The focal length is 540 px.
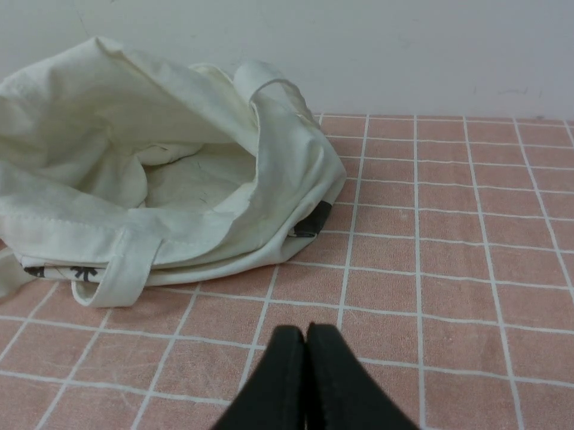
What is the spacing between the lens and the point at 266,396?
8.5 cm

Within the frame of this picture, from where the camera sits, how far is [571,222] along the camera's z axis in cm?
40.8

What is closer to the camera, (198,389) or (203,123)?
(198,389)

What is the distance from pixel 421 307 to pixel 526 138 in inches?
10.29

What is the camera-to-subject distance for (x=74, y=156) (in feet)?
1.307

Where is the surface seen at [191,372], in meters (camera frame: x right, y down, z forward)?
(-0.054, 0.090, 0.308)

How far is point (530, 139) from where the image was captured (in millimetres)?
515

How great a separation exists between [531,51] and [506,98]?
49mm

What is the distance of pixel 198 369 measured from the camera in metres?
0.309

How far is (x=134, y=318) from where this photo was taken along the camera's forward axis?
0.345 metres

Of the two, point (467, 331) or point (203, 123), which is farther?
point (203, 123)

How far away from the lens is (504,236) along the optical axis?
39.7 centimetres

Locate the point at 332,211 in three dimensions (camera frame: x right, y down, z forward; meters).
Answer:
(0.036, -0.003, 0.434)

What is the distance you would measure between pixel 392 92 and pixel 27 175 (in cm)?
35.1

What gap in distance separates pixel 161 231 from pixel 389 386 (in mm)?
172

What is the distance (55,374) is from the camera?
311 millimetres

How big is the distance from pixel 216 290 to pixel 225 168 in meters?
0.136

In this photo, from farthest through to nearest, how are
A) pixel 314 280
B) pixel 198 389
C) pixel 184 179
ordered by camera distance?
1. pixel 184 179
2. pixel 314 280
3. pixel 198 389

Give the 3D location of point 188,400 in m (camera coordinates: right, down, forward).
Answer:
(-0.053, 0.101, 0.293)

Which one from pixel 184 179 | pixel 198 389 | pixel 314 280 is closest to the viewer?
pixel 198 389

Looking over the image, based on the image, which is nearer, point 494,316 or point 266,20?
point 494,316

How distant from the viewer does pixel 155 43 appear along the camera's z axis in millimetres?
551

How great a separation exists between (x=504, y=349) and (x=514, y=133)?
0.281m
